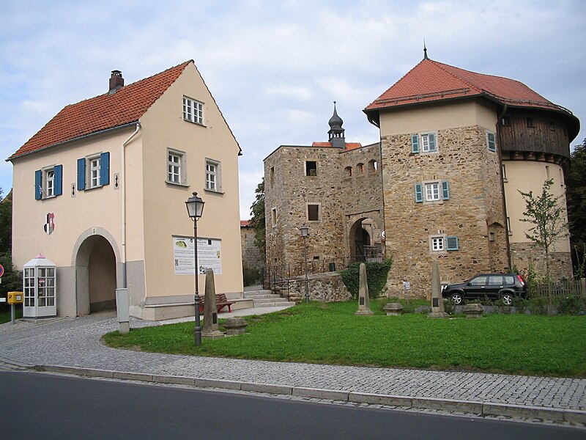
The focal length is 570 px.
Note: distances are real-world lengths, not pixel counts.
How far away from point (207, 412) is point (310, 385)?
2034mm

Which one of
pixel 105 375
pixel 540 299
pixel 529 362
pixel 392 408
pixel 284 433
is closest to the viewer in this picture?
pixel 284 433

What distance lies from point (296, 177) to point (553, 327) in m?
27.3

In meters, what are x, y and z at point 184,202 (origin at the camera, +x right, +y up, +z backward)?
(-4.38, 0.72, -23.06)

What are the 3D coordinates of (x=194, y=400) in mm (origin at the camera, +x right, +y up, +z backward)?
(-1509, -2766, -8773)

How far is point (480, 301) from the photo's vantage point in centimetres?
2264

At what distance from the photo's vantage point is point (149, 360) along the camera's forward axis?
12.7 meters

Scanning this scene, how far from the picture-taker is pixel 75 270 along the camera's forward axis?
904 inches

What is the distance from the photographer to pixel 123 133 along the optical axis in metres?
22.1

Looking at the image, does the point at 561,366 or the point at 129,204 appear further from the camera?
the point at 129,204

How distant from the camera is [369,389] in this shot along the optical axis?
8.77m

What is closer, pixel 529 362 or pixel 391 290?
pixel 529 362

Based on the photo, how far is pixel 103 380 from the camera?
36.4 ft

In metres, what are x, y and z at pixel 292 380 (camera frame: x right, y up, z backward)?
(-0.01, -2.73, -9.78)

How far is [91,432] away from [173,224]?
1594 cm

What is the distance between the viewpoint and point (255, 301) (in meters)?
26.4

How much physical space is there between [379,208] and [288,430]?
32.1 meters

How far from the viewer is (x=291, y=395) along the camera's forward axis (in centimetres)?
914

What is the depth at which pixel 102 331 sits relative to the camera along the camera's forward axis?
18.0 m

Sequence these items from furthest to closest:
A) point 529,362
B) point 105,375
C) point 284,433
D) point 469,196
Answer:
point 469,196 > point 105,375 > point 529,362 > point 284,433

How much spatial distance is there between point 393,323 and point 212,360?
576 centimetres

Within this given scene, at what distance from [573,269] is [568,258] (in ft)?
5.49

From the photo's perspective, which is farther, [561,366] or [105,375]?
[105,375]
